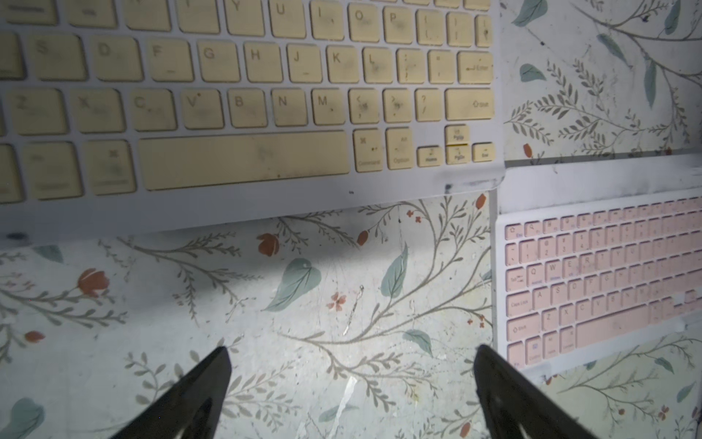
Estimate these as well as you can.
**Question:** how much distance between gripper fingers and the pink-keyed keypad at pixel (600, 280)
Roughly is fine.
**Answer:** That's about 22 cm.

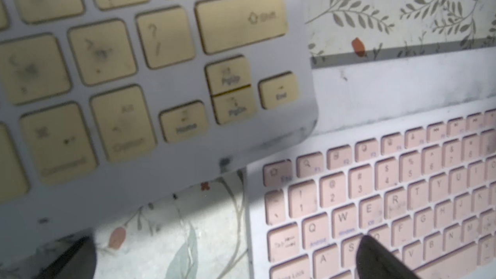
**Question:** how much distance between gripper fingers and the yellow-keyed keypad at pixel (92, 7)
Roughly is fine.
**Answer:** That's about 8 cm.

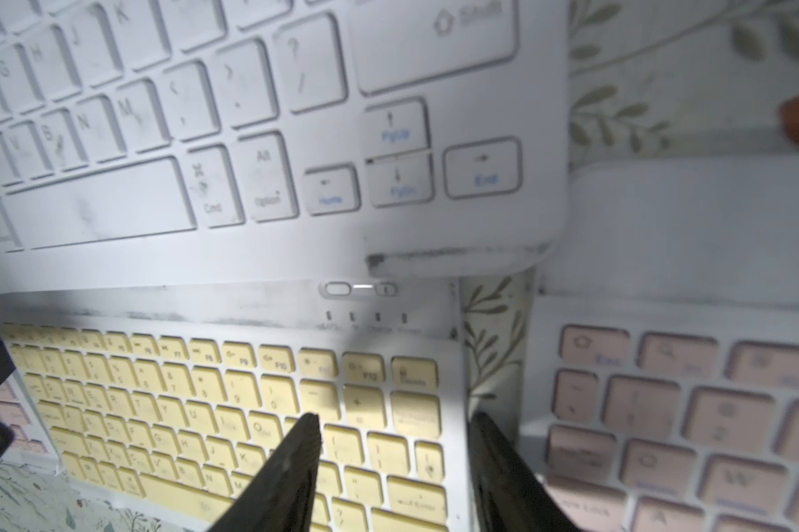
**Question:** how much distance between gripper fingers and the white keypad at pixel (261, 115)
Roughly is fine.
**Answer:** That's about 9 cm.

